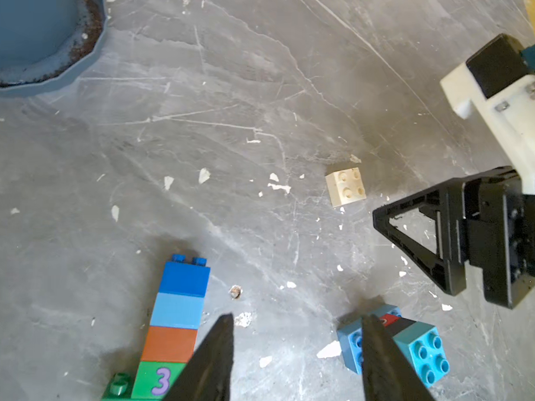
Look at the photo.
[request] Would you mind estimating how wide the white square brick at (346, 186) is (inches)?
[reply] I'd estimate 1.4 inches.
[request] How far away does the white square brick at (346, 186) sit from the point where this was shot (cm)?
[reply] Around 29.0 centimetres.
